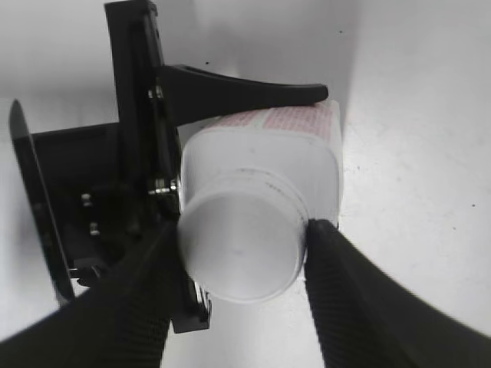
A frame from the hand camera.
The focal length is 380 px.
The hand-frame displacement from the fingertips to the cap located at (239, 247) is 1 millimeter left, 10 millimeters up and 13 millimeters back.
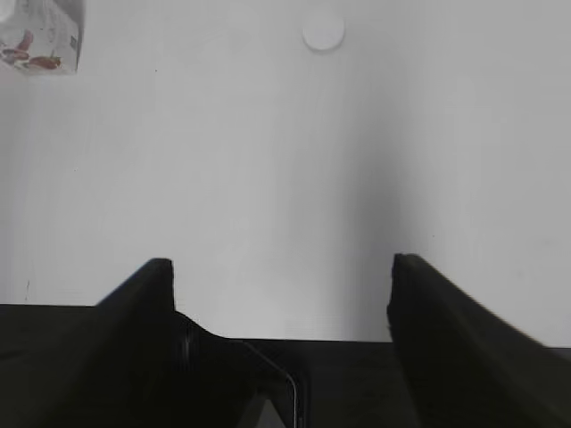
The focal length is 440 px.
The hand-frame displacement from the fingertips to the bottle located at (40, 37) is 198 millimeters left, 43 millimeters up and 300 millimeters forward.
